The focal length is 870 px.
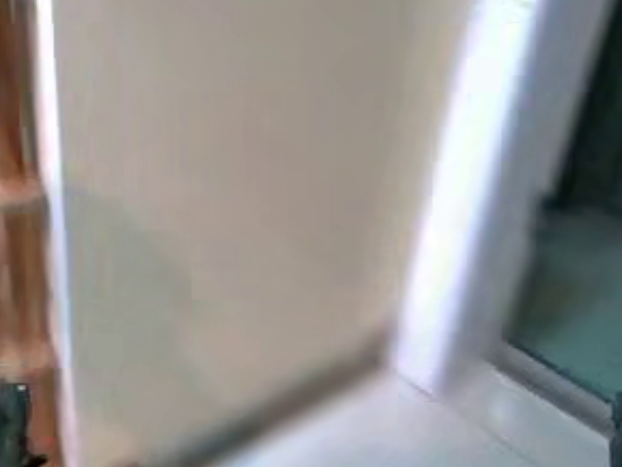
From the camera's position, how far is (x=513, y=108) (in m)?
0.949

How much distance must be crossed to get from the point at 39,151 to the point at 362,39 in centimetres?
33.0

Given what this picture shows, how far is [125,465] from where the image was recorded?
0.976 m

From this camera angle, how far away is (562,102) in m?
1.047

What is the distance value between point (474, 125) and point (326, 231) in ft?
0.642

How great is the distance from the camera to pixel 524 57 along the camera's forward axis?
92.2 cm

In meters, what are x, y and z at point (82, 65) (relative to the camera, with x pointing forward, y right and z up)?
(0.694, -0.181, 0.132)

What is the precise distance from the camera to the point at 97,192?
766mm

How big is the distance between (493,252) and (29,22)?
63.5cm

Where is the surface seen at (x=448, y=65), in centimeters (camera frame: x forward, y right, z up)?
(95.7, 14.6, 17.6)

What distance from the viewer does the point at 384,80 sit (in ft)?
2.981

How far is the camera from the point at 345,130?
91.0cm

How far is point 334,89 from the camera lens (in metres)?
0.874

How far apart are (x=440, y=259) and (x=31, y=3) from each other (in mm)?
583

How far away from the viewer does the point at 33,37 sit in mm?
672

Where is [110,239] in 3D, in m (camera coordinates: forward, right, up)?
(0.799, -0.186, -0.007)
